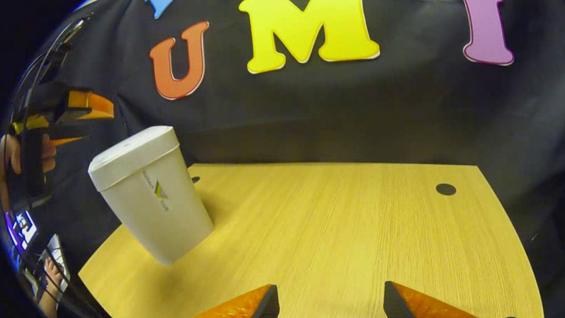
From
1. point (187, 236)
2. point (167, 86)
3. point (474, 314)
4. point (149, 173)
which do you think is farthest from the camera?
point (167, 86)

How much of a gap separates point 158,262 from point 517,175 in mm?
1033

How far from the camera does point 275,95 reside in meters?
0.62

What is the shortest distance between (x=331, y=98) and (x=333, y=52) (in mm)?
140

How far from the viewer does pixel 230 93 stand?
26.59 inches

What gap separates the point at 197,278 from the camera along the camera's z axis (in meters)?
0.38

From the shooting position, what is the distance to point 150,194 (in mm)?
389

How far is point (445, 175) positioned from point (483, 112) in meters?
0.23

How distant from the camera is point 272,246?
42.7cm

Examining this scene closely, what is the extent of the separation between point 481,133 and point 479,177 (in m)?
0.14

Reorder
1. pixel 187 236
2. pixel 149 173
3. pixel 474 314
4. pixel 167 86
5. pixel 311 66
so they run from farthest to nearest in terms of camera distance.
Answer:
1. pixel 167 86
2. pixel 311 66
3. pixel 187 236
4. pixel 149 173
5. pixel 474 314

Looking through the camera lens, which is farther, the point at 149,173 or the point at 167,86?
the point at 167,86

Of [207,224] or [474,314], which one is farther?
[207,224]

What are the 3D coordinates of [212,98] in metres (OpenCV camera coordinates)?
(-0.239, -0.229, 0.711)

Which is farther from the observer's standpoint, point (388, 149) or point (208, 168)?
point (208, 168)

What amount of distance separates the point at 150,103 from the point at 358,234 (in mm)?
965

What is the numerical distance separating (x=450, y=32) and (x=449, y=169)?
17.20 inches

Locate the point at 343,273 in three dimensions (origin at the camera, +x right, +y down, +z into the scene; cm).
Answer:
(9.5, 21.5, 32.3)

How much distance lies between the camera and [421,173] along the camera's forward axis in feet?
1.74

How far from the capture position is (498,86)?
337 mm

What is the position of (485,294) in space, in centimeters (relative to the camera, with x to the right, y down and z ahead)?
(30.2, 23.1, 17.7)

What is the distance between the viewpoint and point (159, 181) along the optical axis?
1.317 feet

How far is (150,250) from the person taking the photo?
40.6 centimetres
